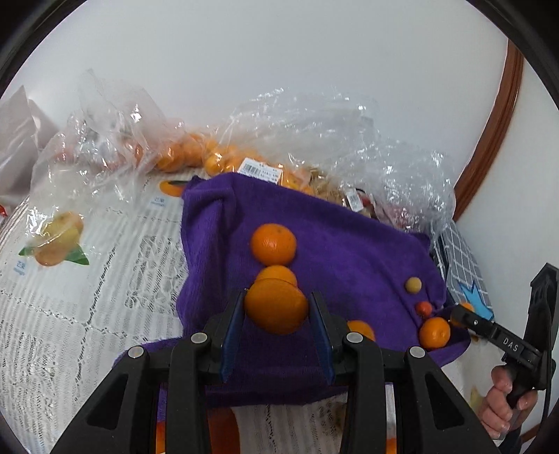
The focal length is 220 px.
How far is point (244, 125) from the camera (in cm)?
28.5
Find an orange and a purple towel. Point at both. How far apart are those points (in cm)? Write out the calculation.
Orange: pixel (272, 241), depth ~ 18.1 cm
Purple towel: pixel (350, 257), depth ~ 25.5 cm
Difference across the image ~ 9.7 cm
Depth difference = 25.5 - 18.1 = 7.4 cm
Total distance = sqrt(difference across the image**2 + depth difference**2) = sqrt(9.7**2 + 7.4**2) = 12.2 cm
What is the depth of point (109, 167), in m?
0.168
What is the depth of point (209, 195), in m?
0.176
